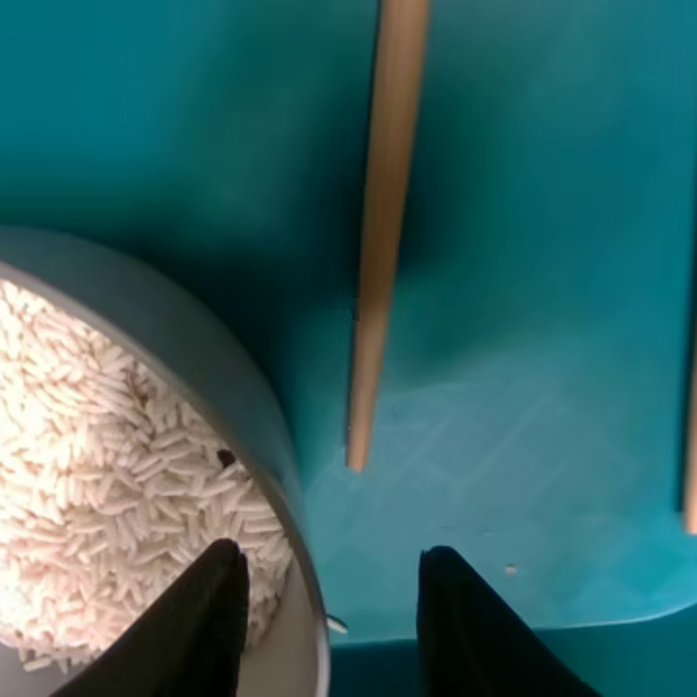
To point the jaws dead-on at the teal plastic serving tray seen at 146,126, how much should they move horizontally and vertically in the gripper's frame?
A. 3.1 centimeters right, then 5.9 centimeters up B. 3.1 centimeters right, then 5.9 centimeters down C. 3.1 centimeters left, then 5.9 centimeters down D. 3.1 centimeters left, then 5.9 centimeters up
D
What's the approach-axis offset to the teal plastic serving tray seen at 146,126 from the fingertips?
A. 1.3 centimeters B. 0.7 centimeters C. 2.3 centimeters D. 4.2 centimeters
D
